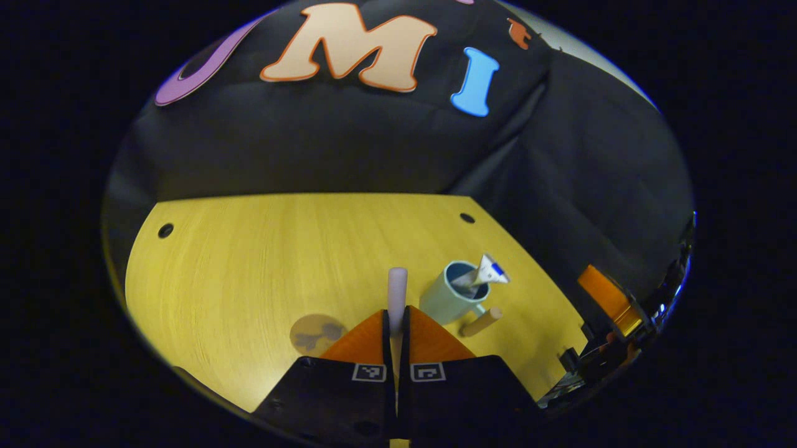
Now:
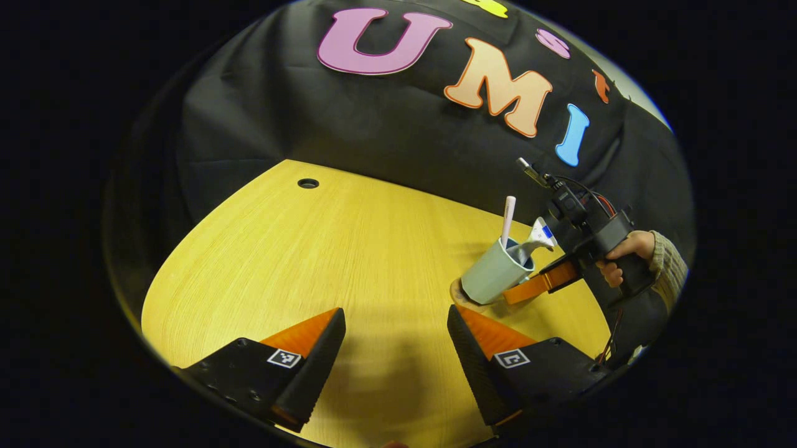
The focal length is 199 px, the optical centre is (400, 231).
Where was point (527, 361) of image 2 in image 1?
on the gripper
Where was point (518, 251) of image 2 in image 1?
moved
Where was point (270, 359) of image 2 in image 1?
on the gripper
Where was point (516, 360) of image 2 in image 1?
on the gripper
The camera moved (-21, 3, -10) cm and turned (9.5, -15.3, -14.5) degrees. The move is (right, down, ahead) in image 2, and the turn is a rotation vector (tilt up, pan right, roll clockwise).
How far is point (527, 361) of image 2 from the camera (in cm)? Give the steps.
Match in image 1: it moves with the camera, so can't triangulate
Depth ≈ 5.7 cm
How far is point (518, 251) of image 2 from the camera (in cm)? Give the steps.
Match in image 1: it moved, so can't triangulate
Depth ≈ 26.1 cm
